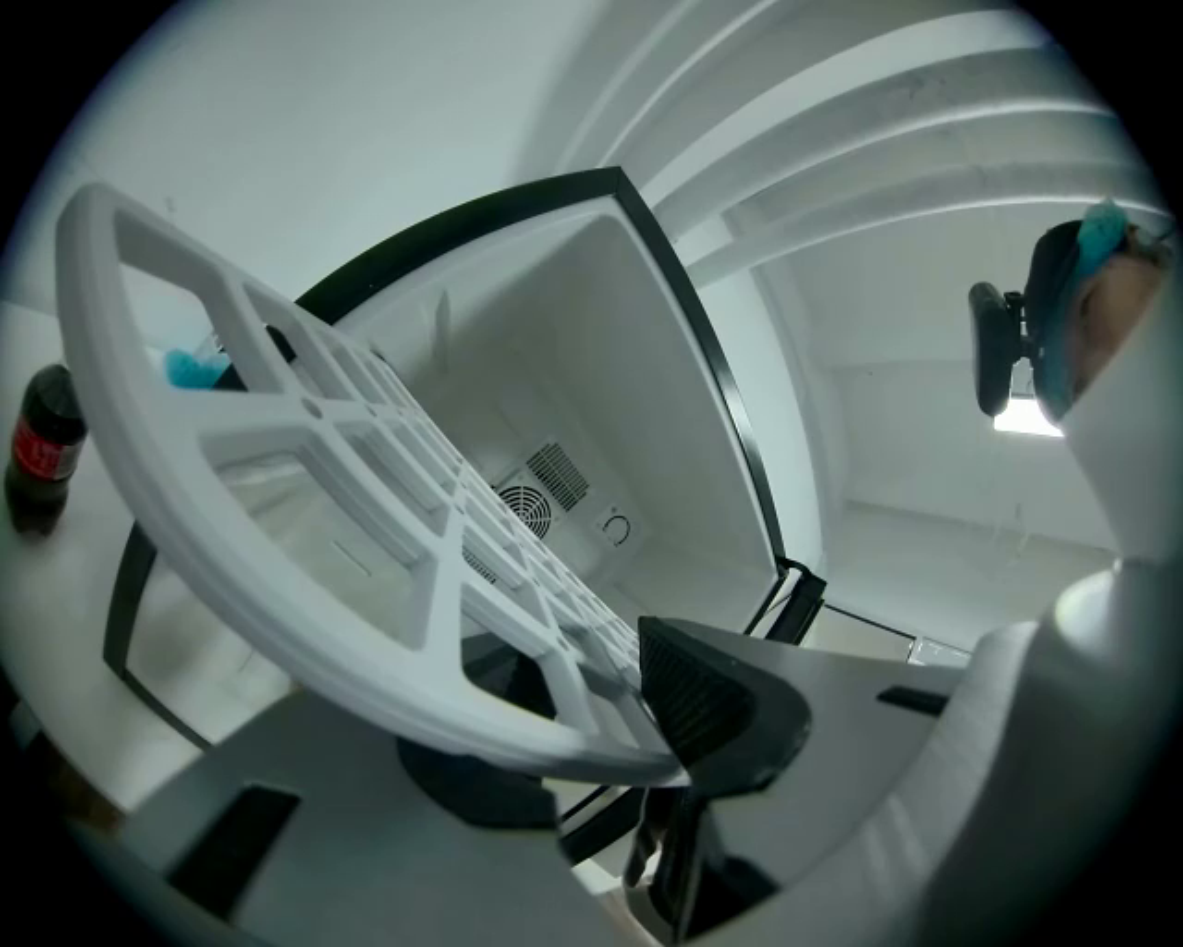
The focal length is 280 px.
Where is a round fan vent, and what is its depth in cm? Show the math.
Location: (531, 507)
Edges: (511, 486), (549, 524)
Apparent size = √((549 − 511)² + (524 − 486)²) = 54 px
Real size ≈ 6.7 cm
Depth = focal length × real size ÷ apparent size = 280 × 6.7 ÷ 54 = 34.7 cm
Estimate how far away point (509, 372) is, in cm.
30.5
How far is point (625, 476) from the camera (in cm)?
36.6
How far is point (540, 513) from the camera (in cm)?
34.2
